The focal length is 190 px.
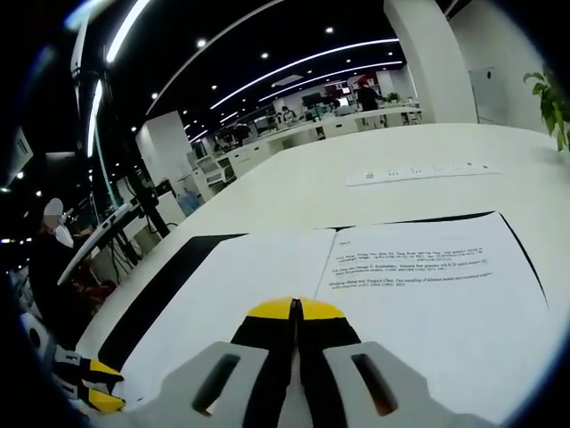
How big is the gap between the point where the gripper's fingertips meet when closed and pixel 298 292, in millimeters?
14

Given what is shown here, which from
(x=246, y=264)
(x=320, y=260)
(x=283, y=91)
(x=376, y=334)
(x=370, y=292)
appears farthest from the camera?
(x=283, y=91)

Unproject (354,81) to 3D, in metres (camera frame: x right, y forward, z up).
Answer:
(2.083, 4.875, 4.638)

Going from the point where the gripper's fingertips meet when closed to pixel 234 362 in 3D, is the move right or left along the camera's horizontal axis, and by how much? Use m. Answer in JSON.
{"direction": "left", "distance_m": 0.025}

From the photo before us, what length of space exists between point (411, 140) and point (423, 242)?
453mm

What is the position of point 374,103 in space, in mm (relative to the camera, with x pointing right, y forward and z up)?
(1812, 3306, 2536)

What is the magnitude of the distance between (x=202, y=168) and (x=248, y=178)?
283.4cm

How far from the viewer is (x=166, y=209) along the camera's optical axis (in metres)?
1.626

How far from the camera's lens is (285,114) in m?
4.771

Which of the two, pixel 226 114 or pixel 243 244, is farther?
pixel 226 114

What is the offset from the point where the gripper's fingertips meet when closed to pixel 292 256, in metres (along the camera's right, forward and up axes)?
(-0.004, 0.056, 0.025)

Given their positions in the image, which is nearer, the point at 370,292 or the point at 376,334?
the point at 376,334

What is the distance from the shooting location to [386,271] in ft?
0.401

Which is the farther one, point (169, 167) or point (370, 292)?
point (169, 167)

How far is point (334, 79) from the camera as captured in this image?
16.176ft

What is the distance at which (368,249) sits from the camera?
14.9 cm

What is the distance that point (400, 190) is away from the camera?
22.9 centimetres

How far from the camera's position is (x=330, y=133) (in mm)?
1982

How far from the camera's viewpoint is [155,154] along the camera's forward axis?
3292mm

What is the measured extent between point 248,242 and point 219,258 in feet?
0.148

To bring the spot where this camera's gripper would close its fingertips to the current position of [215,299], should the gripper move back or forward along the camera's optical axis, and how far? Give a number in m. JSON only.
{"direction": "forward", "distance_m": 0.040}

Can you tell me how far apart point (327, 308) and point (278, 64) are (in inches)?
216.15

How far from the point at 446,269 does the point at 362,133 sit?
769 millimetres

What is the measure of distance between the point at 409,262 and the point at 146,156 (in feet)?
17.110

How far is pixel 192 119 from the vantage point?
467.0 centimetres

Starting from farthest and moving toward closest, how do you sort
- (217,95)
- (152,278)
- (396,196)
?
(217,95), (152,278), (396,196)

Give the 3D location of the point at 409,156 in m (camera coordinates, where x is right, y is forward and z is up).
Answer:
(0.246, 0.326, 0.131)
